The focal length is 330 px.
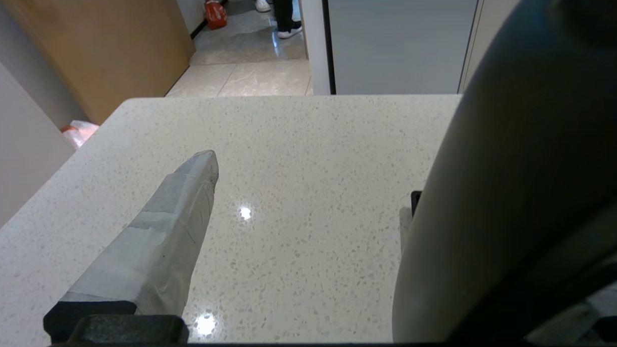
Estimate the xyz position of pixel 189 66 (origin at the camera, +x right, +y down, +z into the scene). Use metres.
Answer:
(-0.939, -0.844, 2.597)

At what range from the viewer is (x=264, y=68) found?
7.740ft

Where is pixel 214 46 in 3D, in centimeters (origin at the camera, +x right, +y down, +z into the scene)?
(-78.8, -106.7, 276.5)

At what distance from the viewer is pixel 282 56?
8.021ft

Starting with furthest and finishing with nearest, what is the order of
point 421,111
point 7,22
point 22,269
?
point 7,22 → point 421,111 → point 22,269

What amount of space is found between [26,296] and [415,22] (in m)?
1.52

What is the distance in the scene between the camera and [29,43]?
137.6 cm

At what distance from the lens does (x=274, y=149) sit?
39.6 cm

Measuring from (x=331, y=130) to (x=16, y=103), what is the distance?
141.2cm

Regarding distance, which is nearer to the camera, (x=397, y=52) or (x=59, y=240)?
(x=59, y=240)

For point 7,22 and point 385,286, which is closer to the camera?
point 385,286

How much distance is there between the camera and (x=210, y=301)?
0.880 feet

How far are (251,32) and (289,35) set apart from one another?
0.39 m

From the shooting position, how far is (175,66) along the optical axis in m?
2.35

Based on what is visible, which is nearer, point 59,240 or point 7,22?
point 59,240

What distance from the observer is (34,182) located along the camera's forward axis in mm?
1273

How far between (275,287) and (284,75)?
2.12 m

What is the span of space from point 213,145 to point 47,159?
131.5 cm

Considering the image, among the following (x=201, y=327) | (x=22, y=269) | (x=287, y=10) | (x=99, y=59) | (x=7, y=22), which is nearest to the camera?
(x=201, y=327)

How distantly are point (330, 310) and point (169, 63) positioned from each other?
2406mm

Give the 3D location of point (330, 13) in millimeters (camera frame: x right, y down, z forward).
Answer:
(94, -690, 1415)

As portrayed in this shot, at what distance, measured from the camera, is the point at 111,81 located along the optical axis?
174.3 centimetres

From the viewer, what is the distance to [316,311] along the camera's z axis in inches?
9.85
